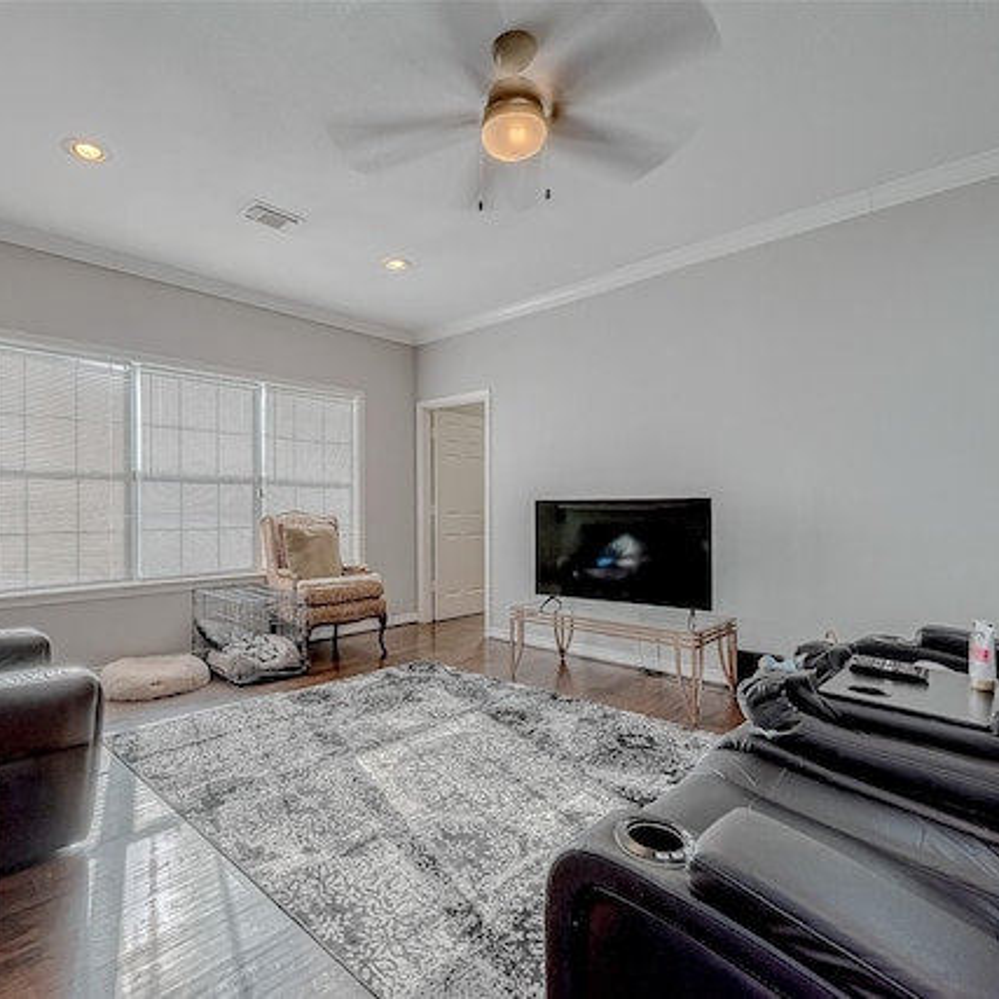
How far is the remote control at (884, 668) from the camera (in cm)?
190.8
